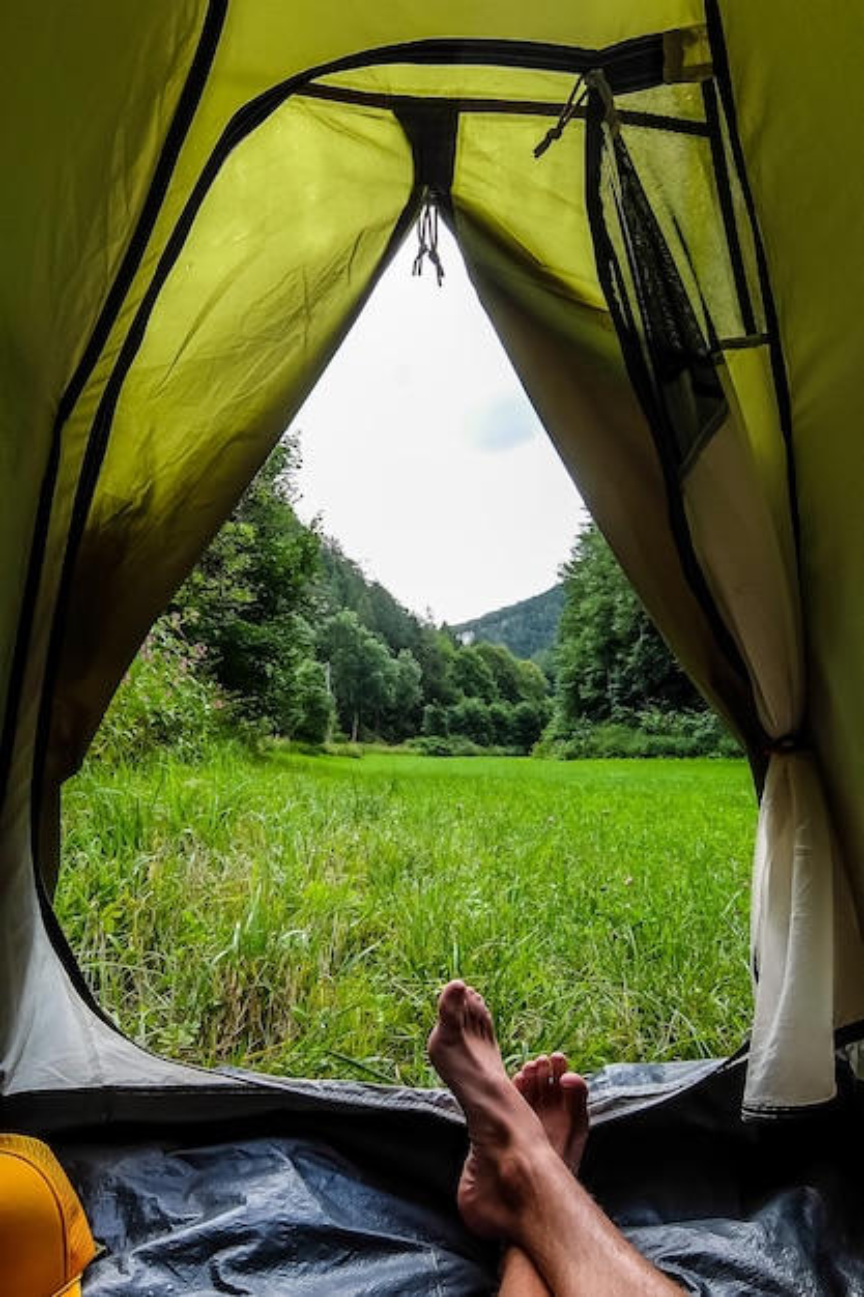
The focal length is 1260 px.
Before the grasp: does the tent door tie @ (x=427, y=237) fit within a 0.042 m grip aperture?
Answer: yes
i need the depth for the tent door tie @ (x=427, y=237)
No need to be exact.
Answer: approx. 1.8 m
